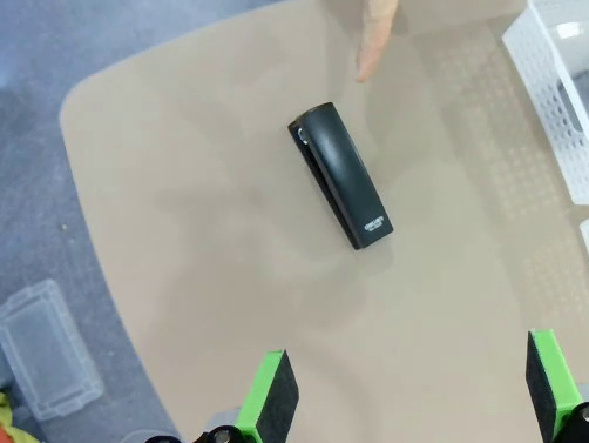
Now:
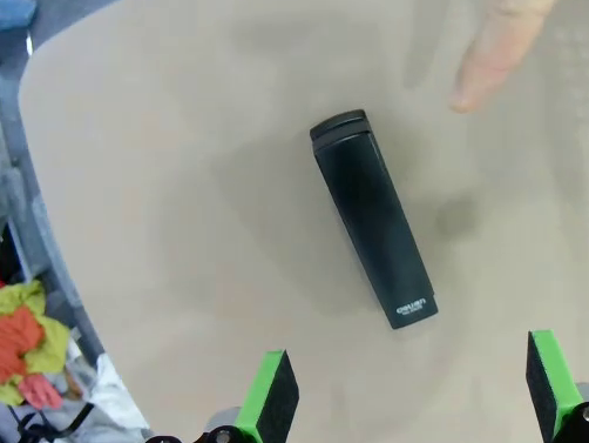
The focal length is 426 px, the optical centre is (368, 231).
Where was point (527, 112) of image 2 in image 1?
[425, 103]
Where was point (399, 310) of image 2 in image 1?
[366, 227]
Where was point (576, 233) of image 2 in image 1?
[480, 180]
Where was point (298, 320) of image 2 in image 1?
[290, 269]
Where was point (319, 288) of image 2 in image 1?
[304, 240]
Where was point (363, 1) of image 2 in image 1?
[311, 47]
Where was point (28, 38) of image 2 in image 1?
out of view
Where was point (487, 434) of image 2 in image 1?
[460, 362]
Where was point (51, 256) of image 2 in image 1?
[13, 370]
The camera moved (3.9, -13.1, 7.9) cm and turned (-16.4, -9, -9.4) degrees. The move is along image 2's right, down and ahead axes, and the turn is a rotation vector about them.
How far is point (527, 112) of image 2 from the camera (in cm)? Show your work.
Same point in image 1: (425, 103)
Lens distortion: too large to triangulate
Estimated depth ≈ 23.8 cm
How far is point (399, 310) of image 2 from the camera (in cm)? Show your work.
Same point in image 1: (366, 227)
Lens distortion: small
With the camera's turn undone = (366, 227) rotated by (16.4, 9, 9.4) degrees = (446, 106)
Parallax in y = 106 - 310 = -204 px
Pixels from centre = 106 - 231 = -125 px
Depth = (focal length · move down - pixels from centre · move ahead) / parallax = (426 · (-13.1) - (-125) · 7.9) / (-204) = (-5580.6 - (-987.5)) / (-204) = -4593.1 / (-204) = 22.5 cm
